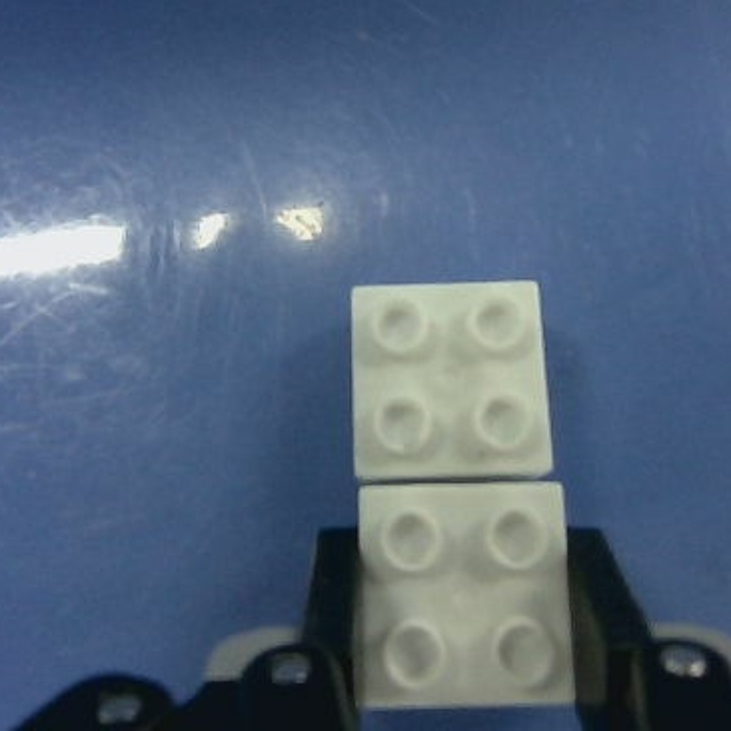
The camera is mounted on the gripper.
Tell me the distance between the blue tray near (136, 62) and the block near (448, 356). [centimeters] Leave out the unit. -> 9.5
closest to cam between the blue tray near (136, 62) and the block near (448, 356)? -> block
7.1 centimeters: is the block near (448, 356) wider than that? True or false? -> False.
